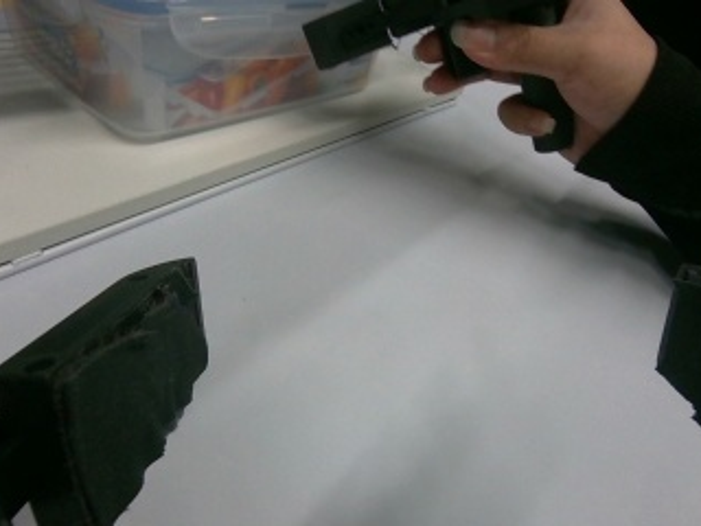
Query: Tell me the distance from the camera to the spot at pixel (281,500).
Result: 5.7 in.
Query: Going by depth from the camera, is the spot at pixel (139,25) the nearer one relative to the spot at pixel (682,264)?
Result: Yes.
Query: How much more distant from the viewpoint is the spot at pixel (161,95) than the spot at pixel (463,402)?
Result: 1.5 in.
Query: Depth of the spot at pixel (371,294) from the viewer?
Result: 8.5 in.
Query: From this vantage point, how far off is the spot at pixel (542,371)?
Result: 8.1 in.
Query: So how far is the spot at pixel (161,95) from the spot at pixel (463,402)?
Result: 7.4 in.
